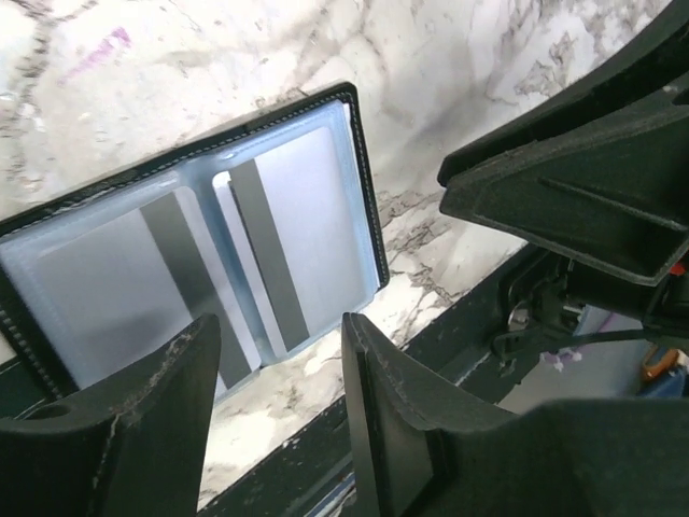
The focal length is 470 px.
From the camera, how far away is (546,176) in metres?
0.174

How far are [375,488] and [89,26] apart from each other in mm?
148

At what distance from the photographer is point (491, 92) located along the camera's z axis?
0.900 ft

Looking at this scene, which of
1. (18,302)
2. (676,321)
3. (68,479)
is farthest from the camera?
(676,321)

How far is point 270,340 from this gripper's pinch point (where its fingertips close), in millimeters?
51

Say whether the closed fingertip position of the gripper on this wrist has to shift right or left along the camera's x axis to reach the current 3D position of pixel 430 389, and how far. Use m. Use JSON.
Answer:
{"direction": "right", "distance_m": 0.035}

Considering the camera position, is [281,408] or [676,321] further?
[676,321]

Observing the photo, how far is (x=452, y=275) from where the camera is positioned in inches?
11.73

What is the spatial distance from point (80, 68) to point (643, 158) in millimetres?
183

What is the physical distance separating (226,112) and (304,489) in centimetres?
20.4

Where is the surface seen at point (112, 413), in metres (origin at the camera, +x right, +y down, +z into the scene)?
(-0.036, 0.024, 0.068)

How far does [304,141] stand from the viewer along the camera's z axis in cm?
18.1

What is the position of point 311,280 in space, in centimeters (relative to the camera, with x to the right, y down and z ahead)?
(-1.5, 1.0, 20.2)

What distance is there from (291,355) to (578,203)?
0.130m

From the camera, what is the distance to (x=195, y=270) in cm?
16.3

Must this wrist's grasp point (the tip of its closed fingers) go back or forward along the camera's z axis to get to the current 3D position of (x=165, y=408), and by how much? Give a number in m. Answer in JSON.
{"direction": "back", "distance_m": 0.058}

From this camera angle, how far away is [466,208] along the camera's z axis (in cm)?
18.5

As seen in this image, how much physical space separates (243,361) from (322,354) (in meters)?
0.057

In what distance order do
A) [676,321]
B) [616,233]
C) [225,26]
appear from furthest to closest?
[676,321], [616,233], [225,26]

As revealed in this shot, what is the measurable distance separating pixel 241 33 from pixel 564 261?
307 millimetres

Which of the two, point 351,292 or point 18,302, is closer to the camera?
point 18,302

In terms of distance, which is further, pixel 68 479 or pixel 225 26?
pixel 225 26

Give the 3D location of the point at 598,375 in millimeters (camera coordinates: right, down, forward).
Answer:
(283, 131, 543)

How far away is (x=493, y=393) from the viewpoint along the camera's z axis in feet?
1.239

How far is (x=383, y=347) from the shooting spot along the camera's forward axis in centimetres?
11.2

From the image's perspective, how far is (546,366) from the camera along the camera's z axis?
0.435 m

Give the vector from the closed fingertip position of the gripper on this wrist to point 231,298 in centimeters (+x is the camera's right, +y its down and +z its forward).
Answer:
(-2.4, -0.5, 2.9)
